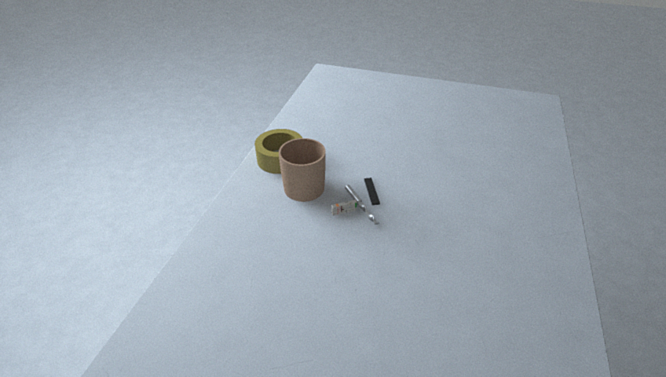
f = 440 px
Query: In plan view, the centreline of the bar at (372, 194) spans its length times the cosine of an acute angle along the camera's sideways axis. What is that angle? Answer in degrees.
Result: 81°
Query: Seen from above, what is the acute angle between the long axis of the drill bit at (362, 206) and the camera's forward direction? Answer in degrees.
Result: 26°
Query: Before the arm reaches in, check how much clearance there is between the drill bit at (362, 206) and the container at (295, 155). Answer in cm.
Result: 4.3 centimeters
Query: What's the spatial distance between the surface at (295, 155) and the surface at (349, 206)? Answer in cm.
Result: 16.4 centimeters
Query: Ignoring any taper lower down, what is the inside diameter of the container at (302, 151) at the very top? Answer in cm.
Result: 8.6 centimeters
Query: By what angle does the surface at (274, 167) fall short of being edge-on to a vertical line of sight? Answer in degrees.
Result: 0°
